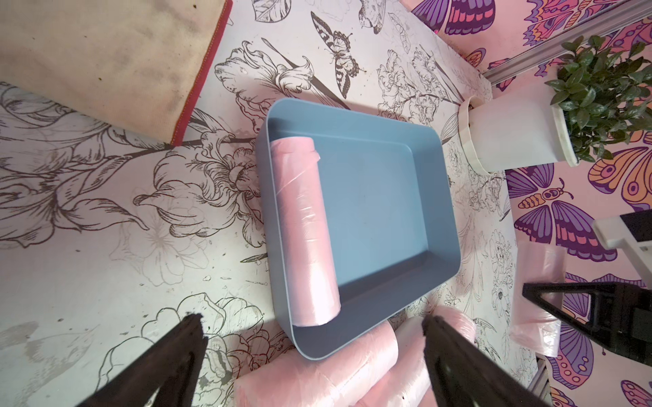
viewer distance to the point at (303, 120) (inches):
8.2
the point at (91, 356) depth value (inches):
5.0
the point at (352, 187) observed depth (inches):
10.2
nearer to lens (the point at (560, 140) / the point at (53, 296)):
point at (53, 296)
